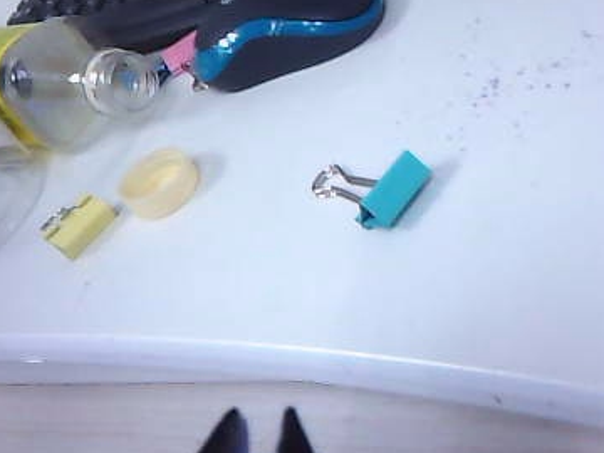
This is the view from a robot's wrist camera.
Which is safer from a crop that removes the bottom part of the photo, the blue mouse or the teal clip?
The blue mouse
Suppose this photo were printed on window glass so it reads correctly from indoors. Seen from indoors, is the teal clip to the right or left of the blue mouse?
Right
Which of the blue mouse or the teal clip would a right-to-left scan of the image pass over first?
The teal clip
